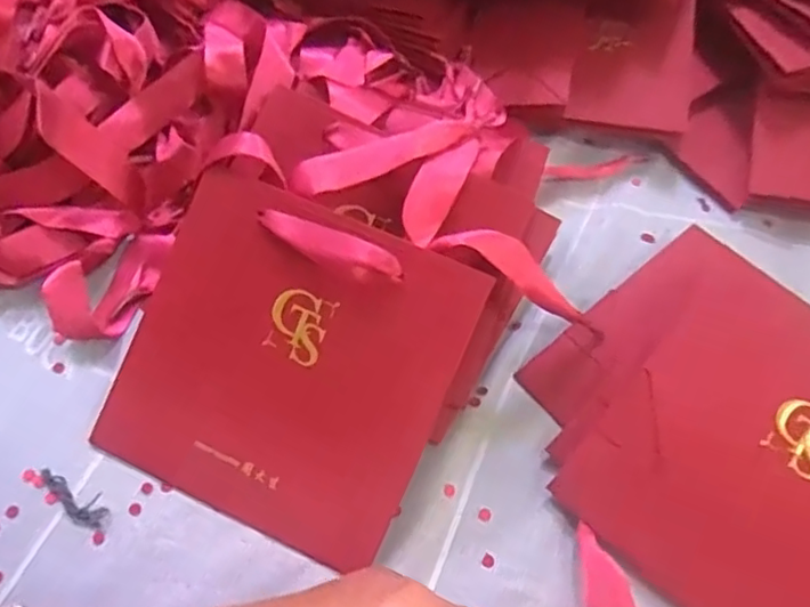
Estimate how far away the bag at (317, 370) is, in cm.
29.8
